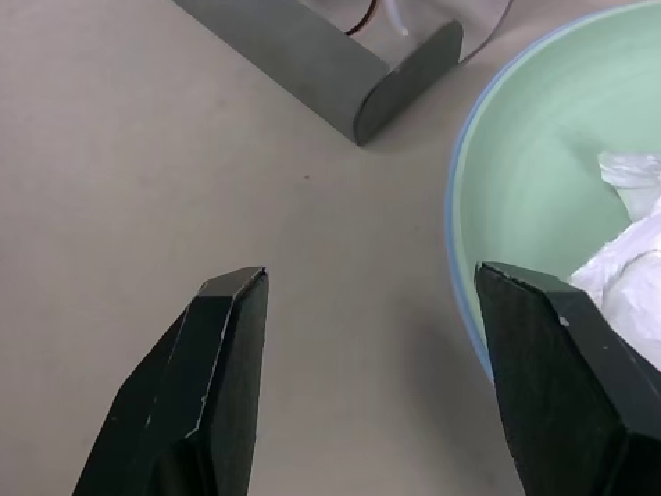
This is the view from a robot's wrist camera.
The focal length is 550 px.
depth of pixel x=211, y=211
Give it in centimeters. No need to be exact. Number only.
15

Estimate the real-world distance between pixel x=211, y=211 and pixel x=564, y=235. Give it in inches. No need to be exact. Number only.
4

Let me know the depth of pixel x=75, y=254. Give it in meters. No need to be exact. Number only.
0.15

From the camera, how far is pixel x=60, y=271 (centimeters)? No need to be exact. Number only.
14

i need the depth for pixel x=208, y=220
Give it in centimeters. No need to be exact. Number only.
15

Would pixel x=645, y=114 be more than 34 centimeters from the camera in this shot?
No.

